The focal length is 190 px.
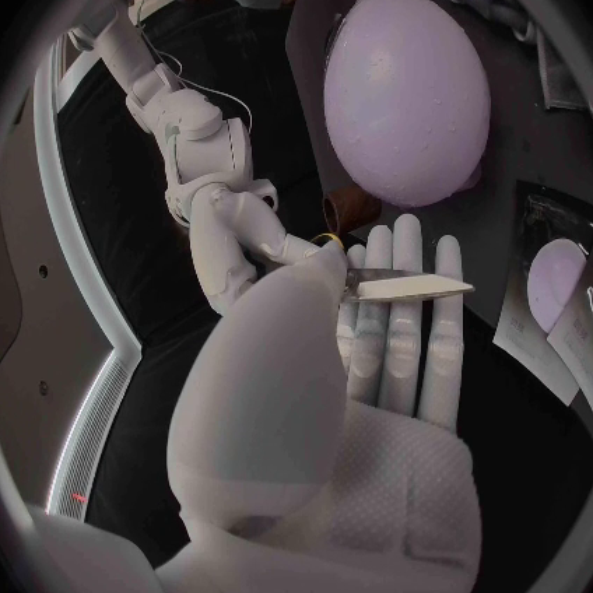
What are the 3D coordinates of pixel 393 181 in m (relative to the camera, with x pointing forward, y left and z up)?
(0.128, -0.076, 0.074)

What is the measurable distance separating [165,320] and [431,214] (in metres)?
1.609

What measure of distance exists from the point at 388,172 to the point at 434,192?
4.6 cm

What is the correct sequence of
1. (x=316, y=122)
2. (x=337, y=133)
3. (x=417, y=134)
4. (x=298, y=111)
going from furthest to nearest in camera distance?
1. (x=298, y=111)
2. (x=316, y=122)
3. (x=337, y=133)
4. (x=417, y=134)

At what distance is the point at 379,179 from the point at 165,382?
1.273 m

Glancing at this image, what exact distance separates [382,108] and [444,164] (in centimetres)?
5.6

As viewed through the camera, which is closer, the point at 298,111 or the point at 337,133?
the point at 337,133

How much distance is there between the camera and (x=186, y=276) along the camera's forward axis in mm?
1197

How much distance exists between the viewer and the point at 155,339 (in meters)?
1.276

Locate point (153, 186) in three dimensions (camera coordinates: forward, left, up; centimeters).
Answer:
(94.9, 92.2, 56.6)

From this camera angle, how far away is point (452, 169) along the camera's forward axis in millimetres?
101

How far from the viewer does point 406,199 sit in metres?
0.140

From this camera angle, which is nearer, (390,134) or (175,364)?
(390,134)

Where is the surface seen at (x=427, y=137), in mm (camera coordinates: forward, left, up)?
(90, -84, 85)

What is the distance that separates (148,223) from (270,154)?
878 mm

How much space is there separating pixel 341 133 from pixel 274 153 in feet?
3.746

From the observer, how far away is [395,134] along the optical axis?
0.100 m

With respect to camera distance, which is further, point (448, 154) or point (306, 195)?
point (306, 195)

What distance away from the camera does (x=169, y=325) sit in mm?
1273

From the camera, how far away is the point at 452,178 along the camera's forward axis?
0.108 m

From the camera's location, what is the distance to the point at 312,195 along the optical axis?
1215 mm

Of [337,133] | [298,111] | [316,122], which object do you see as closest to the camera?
[337,133]

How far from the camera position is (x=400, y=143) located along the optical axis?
10.1 cm
